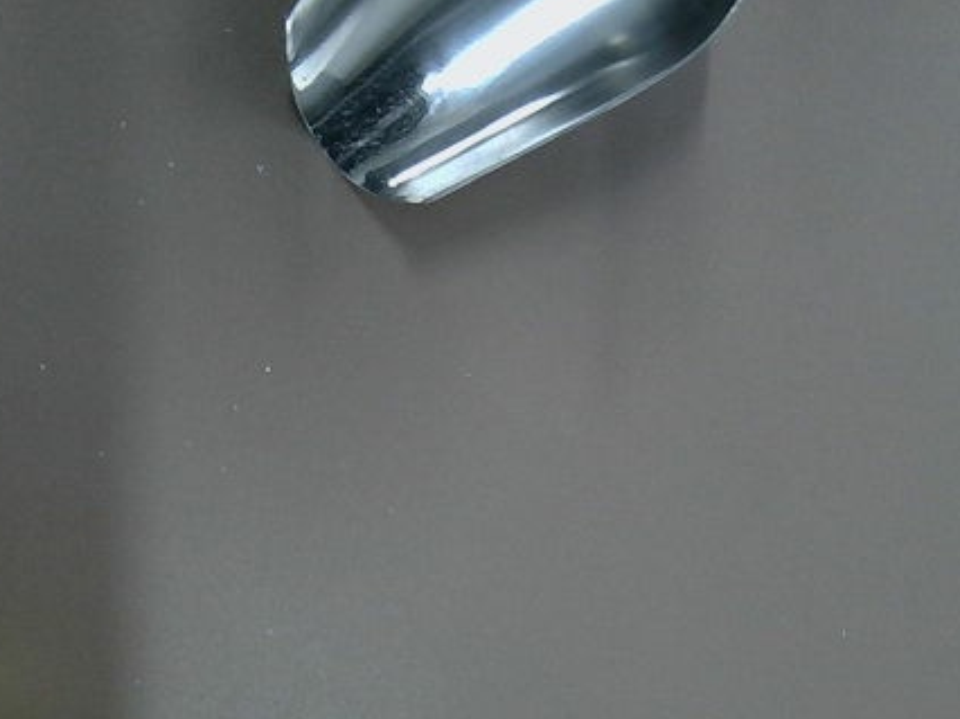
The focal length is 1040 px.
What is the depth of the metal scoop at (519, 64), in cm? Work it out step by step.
Physical size: about 11.6 cm
Opposite edges: (289, 64), (681, 64)
Size in the image = 681 - 289 = 392 px
Depth = focal length * physical size / size in the image = 1040 * 11.6 / 392 = 30.8 cm
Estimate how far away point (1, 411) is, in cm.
33.2
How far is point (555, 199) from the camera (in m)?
0.339
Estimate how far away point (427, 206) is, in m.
0.335
